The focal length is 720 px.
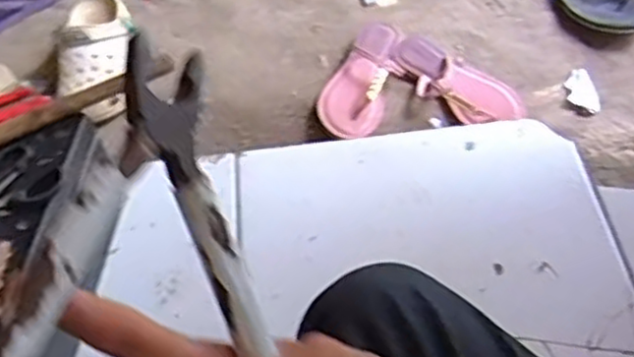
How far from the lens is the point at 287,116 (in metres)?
1.00

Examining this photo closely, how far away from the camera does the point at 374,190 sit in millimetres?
793

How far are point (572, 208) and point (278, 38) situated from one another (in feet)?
1.76

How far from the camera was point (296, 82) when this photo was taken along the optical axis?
1.04 m

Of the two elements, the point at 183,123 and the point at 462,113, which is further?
the point at 462,113

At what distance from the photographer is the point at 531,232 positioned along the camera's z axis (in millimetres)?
752

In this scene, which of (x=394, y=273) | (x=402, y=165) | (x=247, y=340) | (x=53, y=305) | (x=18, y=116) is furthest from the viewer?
(x=402, y=165)

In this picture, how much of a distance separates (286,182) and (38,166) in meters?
0.26

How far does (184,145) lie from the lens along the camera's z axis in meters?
0.31

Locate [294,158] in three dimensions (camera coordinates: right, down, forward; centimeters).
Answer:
(-2.5, -2.3, 83.7)

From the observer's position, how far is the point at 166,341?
0.957 feet

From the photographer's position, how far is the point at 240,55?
42.67 inches

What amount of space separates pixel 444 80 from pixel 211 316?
1.483 feet

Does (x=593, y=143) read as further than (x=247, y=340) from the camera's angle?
Yes

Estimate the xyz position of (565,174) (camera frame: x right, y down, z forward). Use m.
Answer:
(0.283, -0.004, 0.796)

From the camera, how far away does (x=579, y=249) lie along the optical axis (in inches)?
29.09

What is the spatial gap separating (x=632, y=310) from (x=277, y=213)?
37.9 cm

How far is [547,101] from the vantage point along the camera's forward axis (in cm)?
97.7

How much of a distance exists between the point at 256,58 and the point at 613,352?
65.4 centimetres

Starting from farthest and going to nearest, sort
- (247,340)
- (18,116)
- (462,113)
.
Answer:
(462,113) > (18,116) > (247,340)

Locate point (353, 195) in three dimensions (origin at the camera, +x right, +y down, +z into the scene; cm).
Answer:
(4.0, 1.8, 79.0)

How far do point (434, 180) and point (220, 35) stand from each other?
0.49m

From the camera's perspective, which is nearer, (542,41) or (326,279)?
(326,279)
